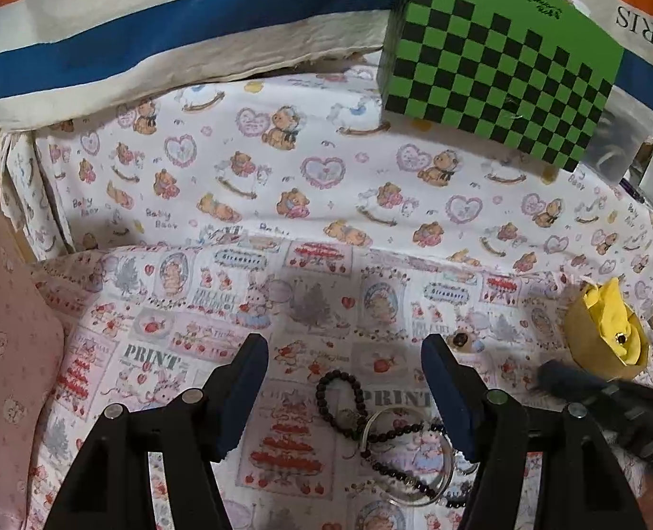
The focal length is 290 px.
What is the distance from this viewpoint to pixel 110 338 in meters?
0.183

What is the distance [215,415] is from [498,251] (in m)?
0.302

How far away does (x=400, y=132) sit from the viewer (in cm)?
20.2

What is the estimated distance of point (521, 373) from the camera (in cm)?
19.2

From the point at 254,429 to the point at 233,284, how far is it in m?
0.117

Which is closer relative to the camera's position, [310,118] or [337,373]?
[337,373]

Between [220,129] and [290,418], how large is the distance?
0.724 ft

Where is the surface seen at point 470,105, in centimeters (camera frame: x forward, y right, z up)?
(15.8, 9.5, 10.8)

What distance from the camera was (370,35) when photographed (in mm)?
218

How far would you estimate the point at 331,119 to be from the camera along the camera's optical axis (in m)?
0.201

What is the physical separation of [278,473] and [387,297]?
6.15 inches

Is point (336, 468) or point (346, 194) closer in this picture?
point (336, 468)

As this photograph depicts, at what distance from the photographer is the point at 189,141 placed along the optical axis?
220mm

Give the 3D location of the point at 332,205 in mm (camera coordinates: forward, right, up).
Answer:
(259, 5, 53)

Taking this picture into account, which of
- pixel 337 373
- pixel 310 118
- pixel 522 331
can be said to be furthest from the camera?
pixel 522 331

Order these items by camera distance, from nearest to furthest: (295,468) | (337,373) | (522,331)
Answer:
(295,468), (337,373), (522,331)

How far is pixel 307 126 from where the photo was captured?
0.207 metres

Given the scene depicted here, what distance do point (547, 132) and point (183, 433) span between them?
269mm

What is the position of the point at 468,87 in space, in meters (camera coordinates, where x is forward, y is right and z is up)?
(0.149, 0.091, 0.117)

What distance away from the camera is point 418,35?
0.130 m

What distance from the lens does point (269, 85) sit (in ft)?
0.628

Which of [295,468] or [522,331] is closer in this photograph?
[295,468]

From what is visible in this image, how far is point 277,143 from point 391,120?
3.63 inches
